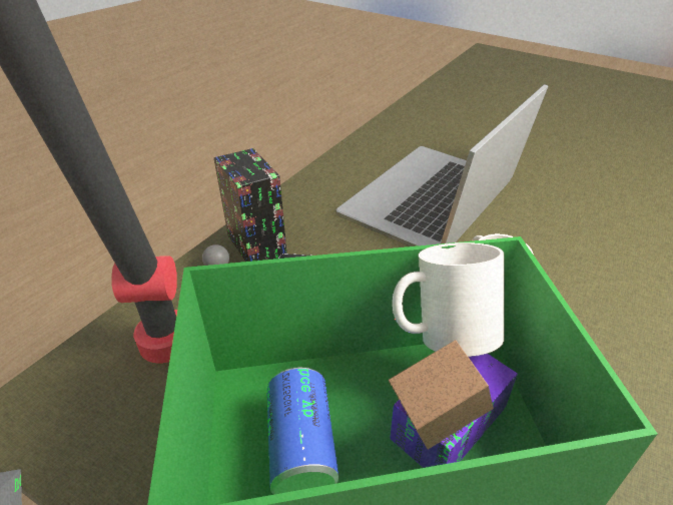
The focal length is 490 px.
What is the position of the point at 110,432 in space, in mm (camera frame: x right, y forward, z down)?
(-250, 576, 201)

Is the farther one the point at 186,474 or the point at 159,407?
the point at 159,407

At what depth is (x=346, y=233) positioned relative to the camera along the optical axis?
858 millimetres

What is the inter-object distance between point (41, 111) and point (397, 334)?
44.2cm

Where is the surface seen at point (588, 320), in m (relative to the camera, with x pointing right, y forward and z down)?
(0.368, 0.691, 0.099)

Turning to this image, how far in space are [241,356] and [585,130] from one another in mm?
1023

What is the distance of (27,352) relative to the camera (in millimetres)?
1672

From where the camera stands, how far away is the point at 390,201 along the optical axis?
0.915 meters

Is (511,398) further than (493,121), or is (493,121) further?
(493,121)

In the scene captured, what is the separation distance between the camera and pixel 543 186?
3.209 feet

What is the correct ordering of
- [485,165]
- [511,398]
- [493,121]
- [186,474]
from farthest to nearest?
1. [493,121]
2. [485,165]
3. [511,398]
4. [186,474]

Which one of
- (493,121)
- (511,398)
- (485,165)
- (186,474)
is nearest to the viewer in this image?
(186,474)

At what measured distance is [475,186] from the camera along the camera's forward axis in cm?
75.9

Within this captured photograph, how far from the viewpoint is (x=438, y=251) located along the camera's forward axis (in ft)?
1.821

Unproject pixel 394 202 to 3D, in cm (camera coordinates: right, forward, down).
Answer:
(10.8, 91.2, -9.2)

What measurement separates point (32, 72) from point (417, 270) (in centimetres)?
39.7

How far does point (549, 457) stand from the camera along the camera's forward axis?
1.193 ft

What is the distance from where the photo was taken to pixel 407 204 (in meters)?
0.905

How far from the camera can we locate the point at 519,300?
1.885 feet

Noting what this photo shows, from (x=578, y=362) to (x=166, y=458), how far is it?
14.62 inches

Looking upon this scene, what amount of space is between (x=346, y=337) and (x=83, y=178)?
339 mm

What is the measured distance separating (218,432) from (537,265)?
40.2cm
